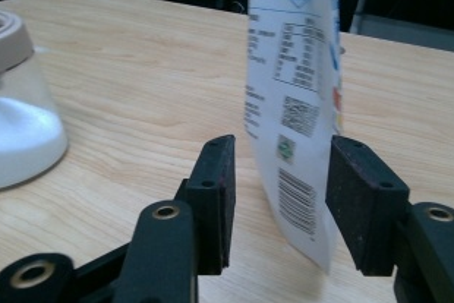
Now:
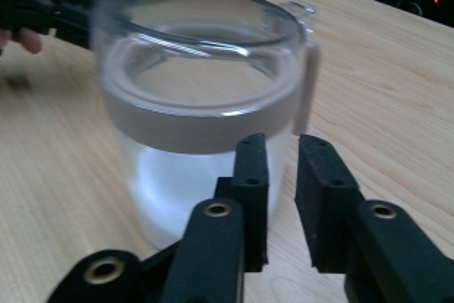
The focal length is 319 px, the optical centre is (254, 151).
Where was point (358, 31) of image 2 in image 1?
[119, 22]
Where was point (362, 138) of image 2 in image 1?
[91, 92]
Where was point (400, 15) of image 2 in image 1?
[164, 5]
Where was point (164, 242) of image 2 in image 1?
out of view
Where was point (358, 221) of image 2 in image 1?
on the gripper
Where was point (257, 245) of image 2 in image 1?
on the gripper
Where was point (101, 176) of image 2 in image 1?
out of view
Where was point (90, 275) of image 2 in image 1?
on the gripper
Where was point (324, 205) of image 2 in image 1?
on the gripper
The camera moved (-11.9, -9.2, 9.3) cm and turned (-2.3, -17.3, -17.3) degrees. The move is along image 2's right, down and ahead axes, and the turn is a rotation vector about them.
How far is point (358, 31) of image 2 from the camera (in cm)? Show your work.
In image 1: (119, 22)
Lens distortion: small
Without the rotation = (119, 22) rotated by (2.3, 17.3, 17.3) degrees = (263, -4)
Shift in x = 263 − 358 = -95 px
Pixels from centre = 263 − 254 = 9 px
Depth = (focal length × move right − pixels from centre × move ahead) / shift = (319 × (-11.9) − 9 × 9.3) / (-95) = (-3796.1 − 83.7) / (-95) = -3879.8 / (-95) = 40.8 cm
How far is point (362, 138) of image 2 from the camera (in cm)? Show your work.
In image 1: (91, 92)
Lens distortion: small
Without the rotation = (91, 92) rotated by (2.3, 17.3, 17.3) degrees = (221, 56)
Shift in x = 221 − 362 = -141 px
Pixels from centre = 221 − 254 = -33 px
Depth = (focal length × move right − pixels from centre × move ahead) / shift = (319 × (-11.9) − (-33) × 9.3) / (-141) = (-3796.1 − (-306.9)) / (-141) = -3489.2 / (-141) = 24.7 cm
